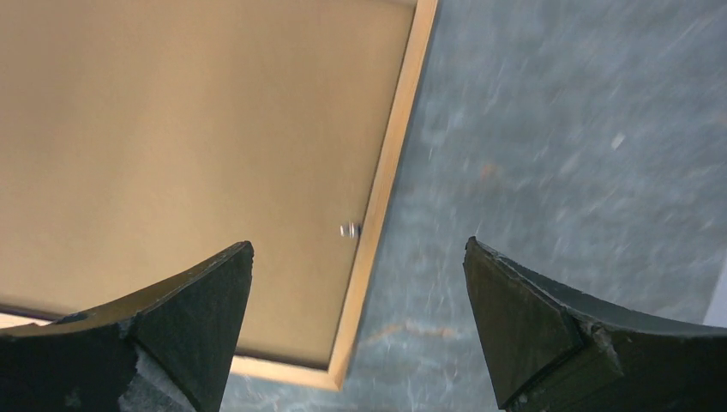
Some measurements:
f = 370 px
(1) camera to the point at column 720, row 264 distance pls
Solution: Roughly 14.1 in.
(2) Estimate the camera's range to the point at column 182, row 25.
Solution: Roughly 11.3 in.
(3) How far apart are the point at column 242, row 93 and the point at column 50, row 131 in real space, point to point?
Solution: Roughly 5.8 in.
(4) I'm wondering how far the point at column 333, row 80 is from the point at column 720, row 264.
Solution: Roughly 16.1 in.
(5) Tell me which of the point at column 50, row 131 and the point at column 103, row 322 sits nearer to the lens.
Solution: The point at column 103, row 322.
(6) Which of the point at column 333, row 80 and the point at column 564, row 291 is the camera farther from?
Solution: The point at column 333, row 80.
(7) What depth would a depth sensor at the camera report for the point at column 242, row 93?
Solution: Roughly 11.7 in.
